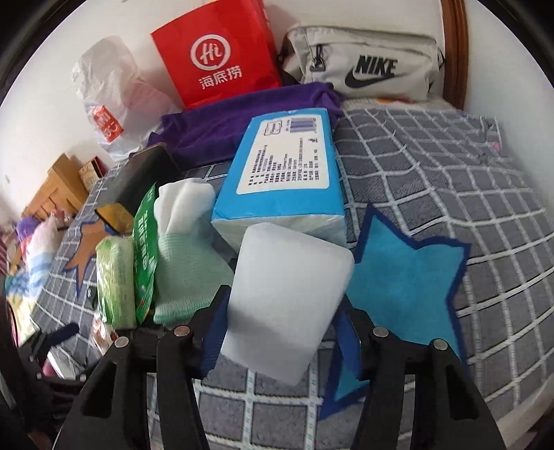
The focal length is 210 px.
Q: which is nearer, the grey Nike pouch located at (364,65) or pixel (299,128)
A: Pixel (299,128).
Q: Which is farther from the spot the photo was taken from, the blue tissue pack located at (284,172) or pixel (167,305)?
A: The blue tissue pack located at (284,172).
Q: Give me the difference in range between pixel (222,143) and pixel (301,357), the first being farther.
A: 6.3 inches.
